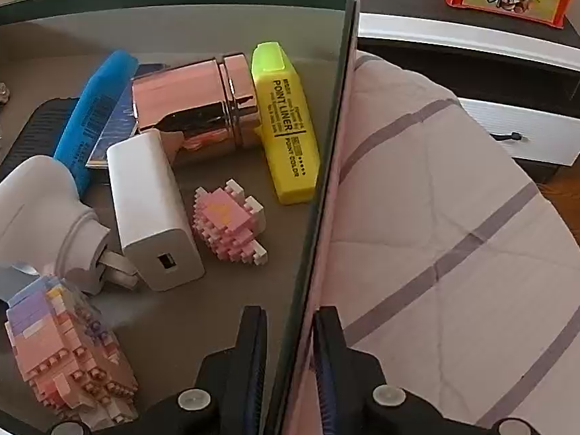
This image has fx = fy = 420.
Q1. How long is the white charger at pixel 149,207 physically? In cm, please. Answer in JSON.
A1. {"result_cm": 6}

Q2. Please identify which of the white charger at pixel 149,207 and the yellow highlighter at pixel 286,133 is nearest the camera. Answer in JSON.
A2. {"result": "white charger"}

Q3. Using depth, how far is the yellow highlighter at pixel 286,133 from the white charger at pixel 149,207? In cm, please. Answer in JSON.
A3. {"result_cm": 8}

